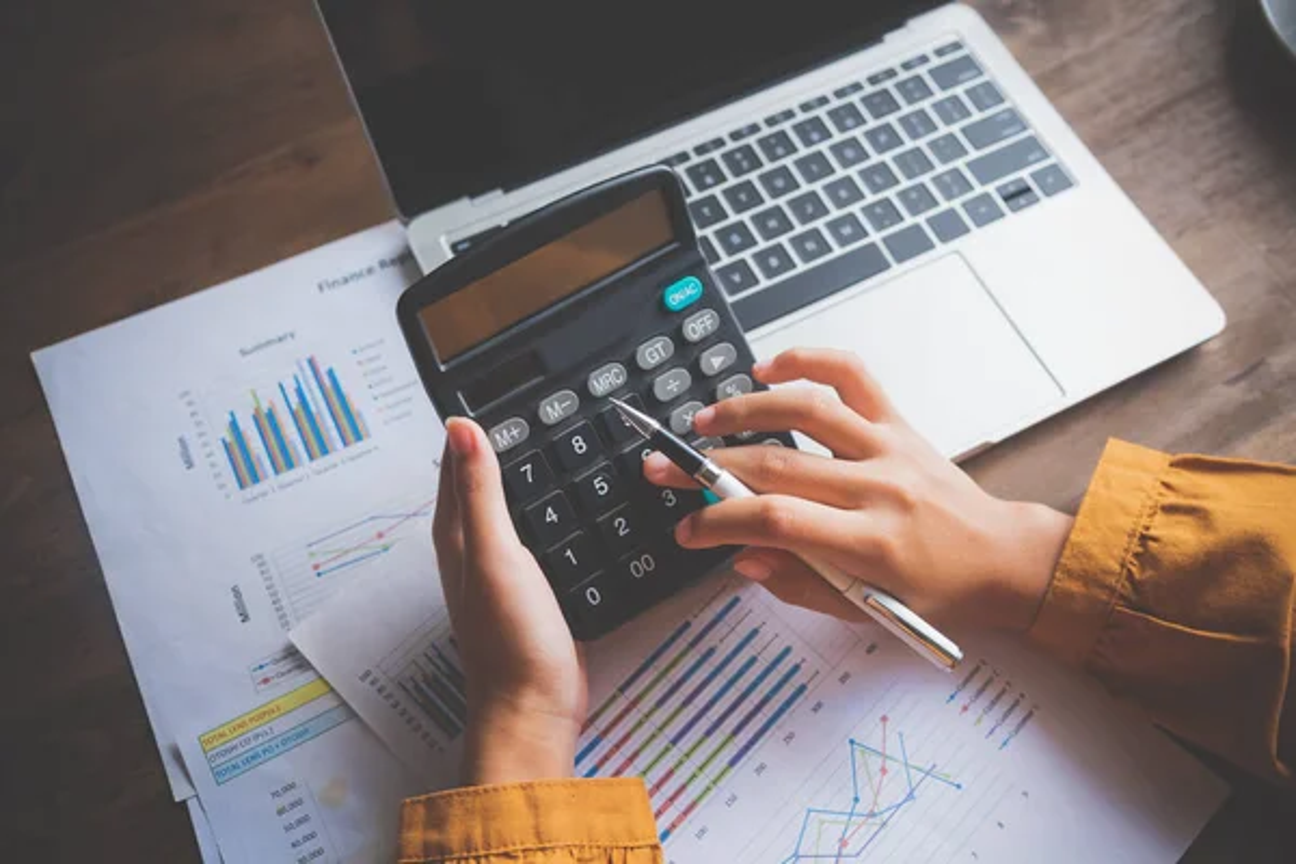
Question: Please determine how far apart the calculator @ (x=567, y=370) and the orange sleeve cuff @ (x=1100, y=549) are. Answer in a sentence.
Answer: Taking depth into account, the calculator @ (x=567, y=370) and the orange sleeve cuff @ (x=1100, y=549) are 22.2 cm apart.

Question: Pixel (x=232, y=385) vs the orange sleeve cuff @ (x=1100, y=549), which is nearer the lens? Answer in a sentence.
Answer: In this photo, of pixel (x=232, y=385) and the orange sleeve cuff @ (x=1100, y=549), the one closer to the camera is the orange sleeve cuff @ (x=1100, y=549).

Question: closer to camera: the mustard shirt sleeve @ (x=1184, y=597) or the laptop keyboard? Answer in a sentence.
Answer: Comparing how far the mustard shirt sleeve @ (x=1184, y=597) and the laptop keyboard are from the camera, the nearer is the mustard shirt sleeve.

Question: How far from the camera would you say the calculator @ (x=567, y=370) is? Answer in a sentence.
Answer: The estimated depth of the calculator @ (x=567, y=370) from the camera is 57.8 cm.

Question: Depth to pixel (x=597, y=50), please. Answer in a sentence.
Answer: The distance between the lens and pixel (x=597, y=50) is 62.2 cm.

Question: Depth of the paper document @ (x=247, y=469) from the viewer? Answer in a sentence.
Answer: The distance between the lens and the paper document @ (x=247, y=469) is 62.9 cm.

